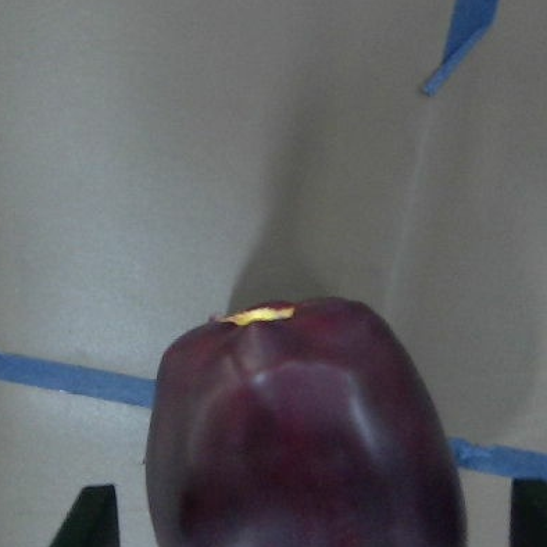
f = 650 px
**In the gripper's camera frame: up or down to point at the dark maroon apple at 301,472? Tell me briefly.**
Up, as the camera sees it.

